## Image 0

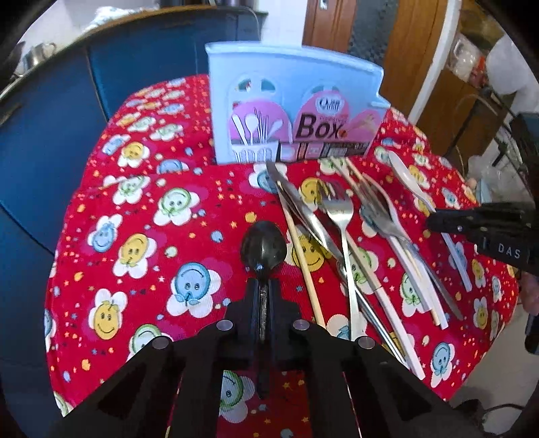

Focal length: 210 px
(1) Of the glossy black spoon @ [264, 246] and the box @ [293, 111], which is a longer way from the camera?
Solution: The box
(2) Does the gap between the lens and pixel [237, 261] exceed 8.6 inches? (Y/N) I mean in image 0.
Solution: N
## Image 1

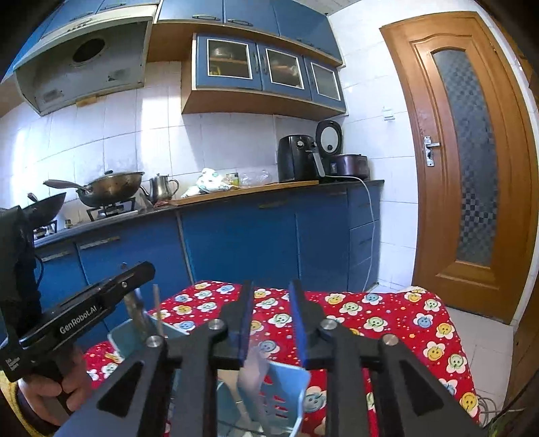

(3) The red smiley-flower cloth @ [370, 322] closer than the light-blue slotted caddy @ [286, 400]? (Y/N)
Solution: N
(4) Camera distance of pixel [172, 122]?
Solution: 38.2 inches
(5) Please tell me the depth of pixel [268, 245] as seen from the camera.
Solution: 32.6 inches
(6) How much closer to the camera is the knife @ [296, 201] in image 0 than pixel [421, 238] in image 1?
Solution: 34.2 inches
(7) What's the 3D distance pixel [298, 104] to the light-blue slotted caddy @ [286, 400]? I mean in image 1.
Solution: 54.3 inches
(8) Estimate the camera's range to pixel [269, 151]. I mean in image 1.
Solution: 52.5 inches
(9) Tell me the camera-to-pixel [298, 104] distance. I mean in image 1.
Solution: 43.7 inches
